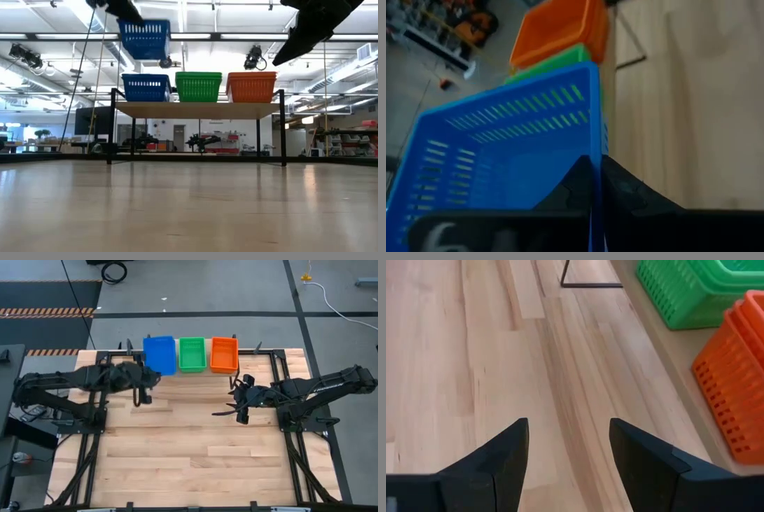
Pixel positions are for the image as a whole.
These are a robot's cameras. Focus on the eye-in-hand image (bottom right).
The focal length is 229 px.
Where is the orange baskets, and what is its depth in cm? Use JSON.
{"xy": [739, 393], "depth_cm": 16.0}
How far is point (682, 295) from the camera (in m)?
0.197
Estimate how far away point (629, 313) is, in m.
0.452
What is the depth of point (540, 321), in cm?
39.6
